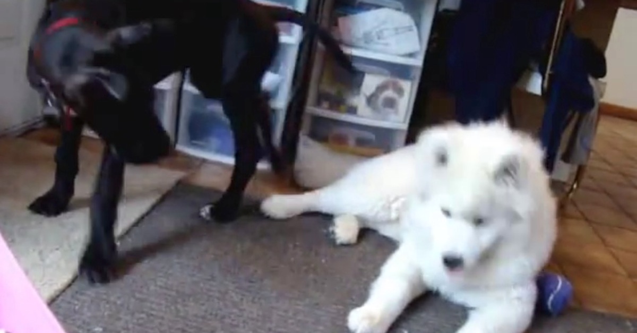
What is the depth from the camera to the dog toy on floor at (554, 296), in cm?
183.3
